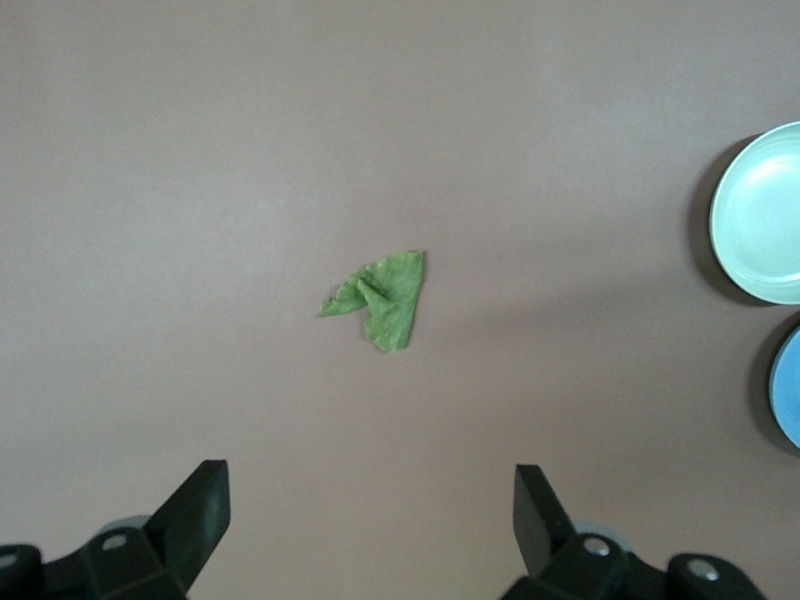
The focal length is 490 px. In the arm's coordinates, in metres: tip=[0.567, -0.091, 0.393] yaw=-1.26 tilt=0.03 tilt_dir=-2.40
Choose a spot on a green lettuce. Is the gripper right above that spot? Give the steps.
Green lettuce: at (384, 298)
Where the gripper would land: (391, 322)
Gap right in the image: about -0.007 m
Gap up in the image: about 0.026 m
Image right, in the arm's axes = (cos(yaw), sin(yaw)) = (cos(-1.26), sin(-1.26)) = (0.306, -0.952)
Image up, in the arm's axes = (-sin(yaw), cos(yaw)) = (0.952, 0.306)
Move = gap right * image right + gap up * image up = -0.007 * (0.306, -0.952) + 0.026 * (0.952, 0.306) = (0.023, 0.015) m
Target = tip + move = (0.567, -0.091) + (0.023, 0.015) = (0.590, -0.076) m
Distance to move = sqrt(0.023^2 + 0.015^2) = 0.027 m
Lined up (within 0.02 m)? 0.027 >= 0.02, so no
